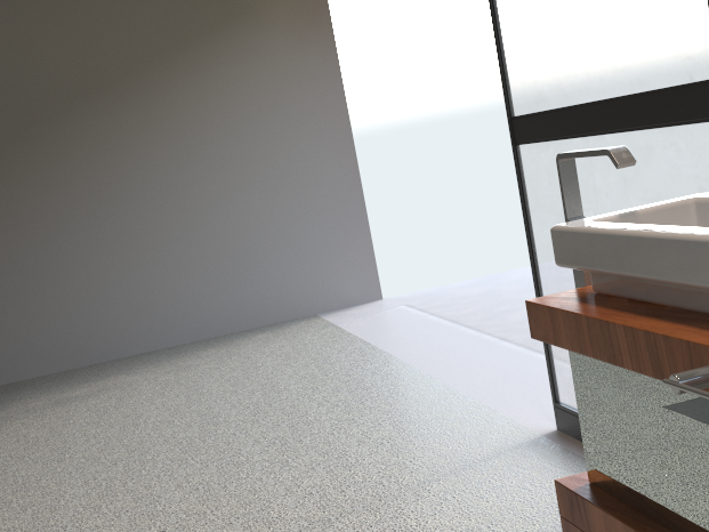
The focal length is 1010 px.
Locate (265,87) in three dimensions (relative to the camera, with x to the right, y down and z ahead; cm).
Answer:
(-60, -120, 686)

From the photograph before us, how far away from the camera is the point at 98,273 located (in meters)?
6.66

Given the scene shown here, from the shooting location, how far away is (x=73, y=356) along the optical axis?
6.66 metres

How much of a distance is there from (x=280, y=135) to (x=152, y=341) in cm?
165

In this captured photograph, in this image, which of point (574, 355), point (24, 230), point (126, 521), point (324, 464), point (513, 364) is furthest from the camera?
point (24, 230)

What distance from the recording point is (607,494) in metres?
2.08

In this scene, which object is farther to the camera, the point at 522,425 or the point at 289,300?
the point at 289,300

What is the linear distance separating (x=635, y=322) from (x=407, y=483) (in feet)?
5.38

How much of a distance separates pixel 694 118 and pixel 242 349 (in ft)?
13.6

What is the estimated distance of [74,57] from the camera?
6536 millimetres

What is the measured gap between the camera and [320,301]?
7057 mm

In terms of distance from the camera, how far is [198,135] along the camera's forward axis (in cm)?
677

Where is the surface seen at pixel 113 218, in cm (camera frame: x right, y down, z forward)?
(-160, -32, 667)

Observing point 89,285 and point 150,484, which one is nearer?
point 150,484

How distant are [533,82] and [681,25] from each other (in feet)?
3.71

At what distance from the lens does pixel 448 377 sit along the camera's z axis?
4.58 metres

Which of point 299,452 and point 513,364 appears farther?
point 513,364

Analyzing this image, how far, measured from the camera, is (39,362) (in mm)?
6604

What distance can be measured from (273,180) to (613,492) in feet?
16.7

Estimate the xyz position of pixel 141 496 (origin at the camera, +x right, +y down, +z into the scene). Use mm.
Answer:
(-780, 842, 3620)

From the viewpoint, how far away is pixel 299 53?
691cm

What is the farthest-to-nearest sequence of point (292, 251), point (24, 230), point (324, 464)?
point (292, 251)
point (24, 230)
point (324, 464)

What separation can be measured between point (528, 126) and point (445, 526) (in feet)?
4.24
